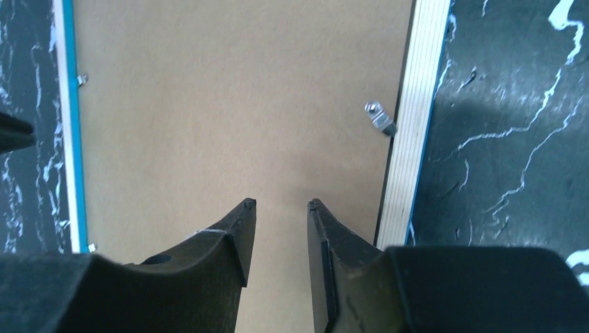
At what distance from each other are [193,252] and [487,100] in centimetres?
15.9

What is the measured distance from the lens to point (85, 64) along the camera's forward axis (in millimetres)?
286

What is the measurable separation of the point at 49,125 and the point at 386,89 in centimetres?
38.4

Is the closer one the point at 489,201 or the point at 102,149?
the point at 489,201

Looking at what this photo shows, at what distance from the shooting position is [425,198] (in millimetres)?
177

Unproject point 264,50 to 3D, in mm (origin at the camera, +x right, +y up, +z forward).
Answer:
(-20, 78, 197)

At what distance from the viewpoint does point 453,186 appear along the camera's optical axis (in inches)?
6.66

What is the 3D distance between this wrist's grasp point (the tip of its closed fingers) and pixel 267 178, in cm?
6.5

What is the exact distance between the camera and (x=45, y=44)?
0.326 metres

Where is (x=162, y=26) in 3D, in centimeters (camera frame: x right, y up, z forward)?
(-10.3, 11.1, 23.2)

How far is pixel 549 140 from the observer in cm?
14.7

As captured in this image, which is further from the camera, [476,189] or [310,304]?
[310,304]

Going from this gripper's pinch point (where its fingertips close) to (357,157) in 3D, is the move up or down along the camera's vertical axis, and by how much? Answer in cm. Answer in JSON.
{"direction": "up", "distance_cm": 2.5}

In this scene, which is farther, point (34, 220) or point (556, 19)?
point (34, 220)

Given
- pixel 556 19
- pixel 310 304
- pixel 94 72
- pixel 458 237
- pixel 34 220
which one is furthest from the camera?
pixel 34 220

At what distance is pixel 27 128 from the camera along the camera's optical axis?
29.0 cm

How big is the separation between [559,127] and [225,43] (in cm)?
20.0

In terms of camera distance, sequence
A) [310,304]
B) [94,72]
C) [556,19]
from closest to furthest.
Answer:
[556,19], [310,304], [94,72]

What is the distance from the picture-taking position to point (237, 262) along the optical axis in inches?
4.00

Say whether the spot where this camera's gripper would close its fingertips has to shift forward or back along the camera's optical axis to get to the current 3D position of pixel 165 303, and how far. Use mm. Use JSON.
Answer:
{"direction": "back", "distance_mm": 97}

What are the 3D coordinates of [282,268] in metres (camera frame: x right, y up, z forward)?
(-0.009, -0.072, 0.219)

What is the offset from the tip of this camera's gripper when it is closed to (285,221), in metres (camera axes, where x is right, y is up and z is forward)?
(0.001, -0.019, 0.063)

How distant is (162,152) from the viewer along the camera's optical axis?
253 mm

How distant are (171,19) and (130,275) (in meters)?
0.236

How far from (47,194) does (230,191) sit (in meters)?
0.304

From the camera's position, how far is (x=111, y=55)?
0.266 metres

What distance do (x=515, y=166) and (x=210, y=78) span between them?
199 mm
